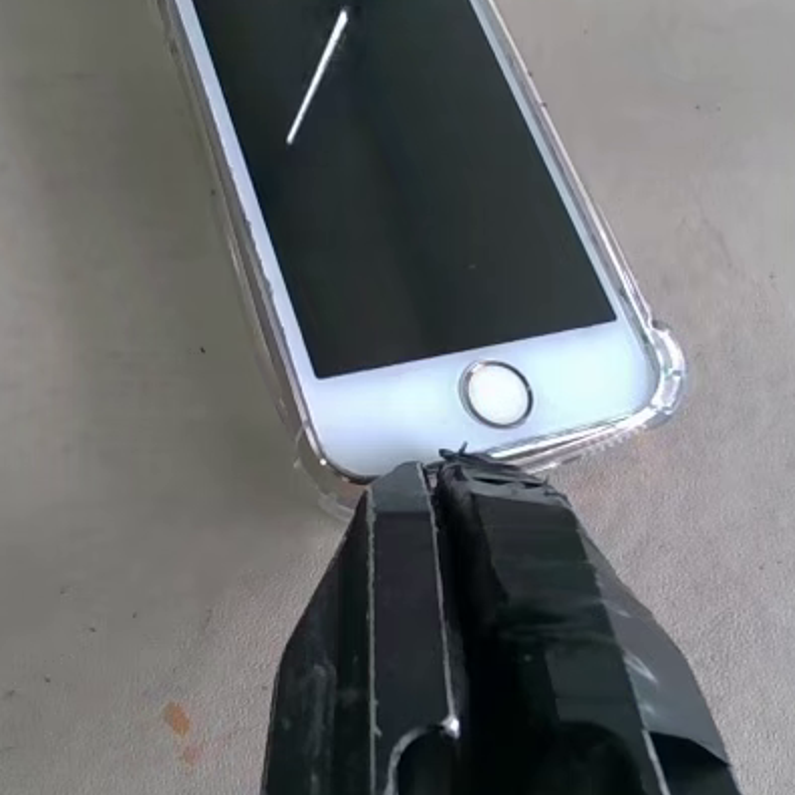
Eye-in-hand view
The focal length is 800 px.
**If this photo were cut into a left photo and a right photo, which one, right or left, would the case at pixel [542, 453] mostly be missing from? Return JSON.**
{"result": "left"}

**For the slowest grab of the case at pixel [542, 453], should the gripper parked at the right or left edge of the picture be used? Return JSON.**
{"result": "left"}

